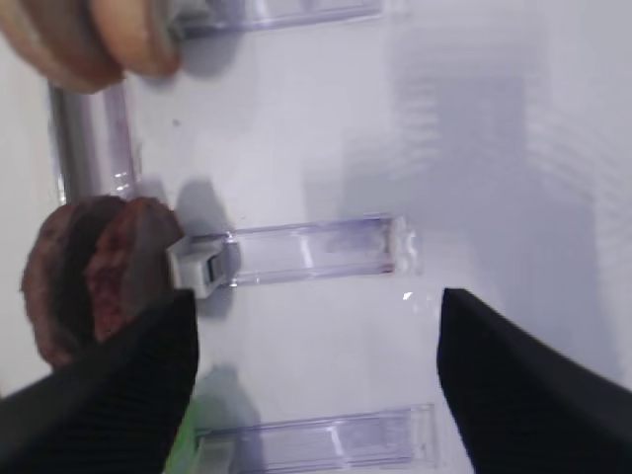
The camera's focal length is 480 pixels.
How far is the fingertip position from the meat patties, in centimeters? Answer: Distance from the claw tips to the meat patties is estimated at 12.6 centimeters.
